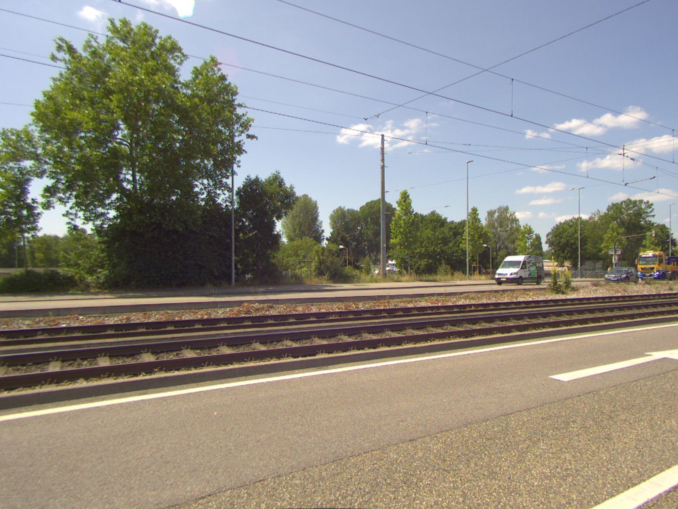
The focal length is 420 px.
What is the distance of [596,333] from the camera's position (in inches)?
335

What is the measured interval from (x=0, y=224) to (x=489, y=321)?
2375 centimetres

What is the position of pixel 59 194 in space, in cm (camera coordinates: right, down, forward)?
(-1522, -314, 2230)

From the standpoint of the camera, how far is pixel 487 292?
774 inches

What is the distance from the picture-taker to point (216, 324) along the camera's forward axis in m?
9.43

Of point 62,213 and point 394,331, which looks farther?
point 62,213

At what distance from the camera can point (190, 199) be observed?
83.9ft

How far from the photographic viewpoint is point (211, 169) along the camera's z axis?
2956 cm

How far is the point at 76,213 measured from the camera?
2257 centimetres

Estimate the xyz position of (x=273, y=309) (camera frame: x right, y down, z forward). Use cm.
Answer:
(-201, 161, 1268)

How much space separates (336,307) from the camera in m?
13.0

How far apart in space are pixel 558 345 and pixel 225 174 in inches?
882

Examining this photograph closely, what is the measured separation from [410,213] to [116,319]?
3141cm

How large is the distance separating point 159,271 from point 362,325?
1811 cm

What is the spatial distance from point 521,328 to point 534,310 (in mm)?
3888

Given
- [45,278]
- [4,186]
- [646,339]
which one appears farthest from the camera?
[45,278]

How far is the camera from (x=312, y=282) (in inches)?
1097

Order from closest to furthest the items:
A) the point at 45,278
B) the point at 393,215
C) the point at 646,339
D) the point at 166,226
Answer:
1. the point at 646,339
2. the point at 45,278
3. the point at 166,226
4. the point at 393,215

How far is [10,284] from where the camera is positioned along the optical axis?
20087 millimetres

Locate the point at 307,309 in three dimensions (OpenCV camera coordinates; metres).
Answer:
(-1.02, 1.69, 13.36)

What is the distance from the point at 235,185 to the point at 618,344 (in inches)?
972

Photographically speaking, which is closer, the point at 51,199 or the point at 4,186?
the point at 4,186
